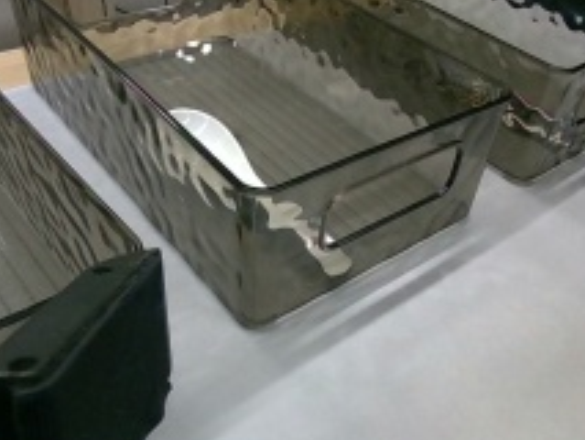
Relative to the camera, the spot at pixel 196,325 sits at a depth of 25.9 centimetres.
The estimated depth of the spot at pixel 440,405 from the camera is 23.3 centimetres.
The camera is separated from the spot at pixel 578,114 by 35.2 centimetres.
The spot at pixel 171,226 lies at roughly 28.4 centimetres from the camera.
The Euclidean distance from the spot at pixel 42,34 to the spot at pixel 578,114 measures 31.3 centimetres.
Looking through the camera, the spot at pixel 116,149 is about 31.0 centimetres away.
Measured point to point, the spot at pixel 171,226 and the spot at pixel 4,180 are 9.0 centimetres apart.
